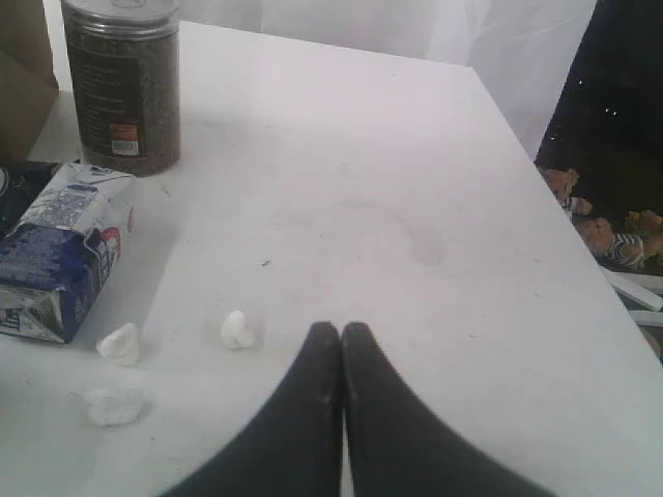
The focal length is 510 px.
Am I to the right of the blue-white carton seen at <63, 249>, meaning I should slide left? Yes
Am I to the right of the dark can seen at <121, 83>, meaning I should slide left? Yes
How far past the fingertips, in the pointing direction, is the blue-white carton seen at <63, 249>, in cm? 14.1 centimetres.
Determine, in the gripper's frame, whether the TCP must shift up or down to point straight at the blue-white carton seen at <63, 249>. Down.
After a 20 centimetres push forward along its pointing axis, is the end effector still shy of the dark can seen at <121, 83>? Yes
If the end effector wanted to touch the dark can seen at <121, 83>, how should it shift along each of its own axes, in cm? Left by 13.9 centimetres, then up by 4.4 centimetres, then forward by 25.8 centimetres.
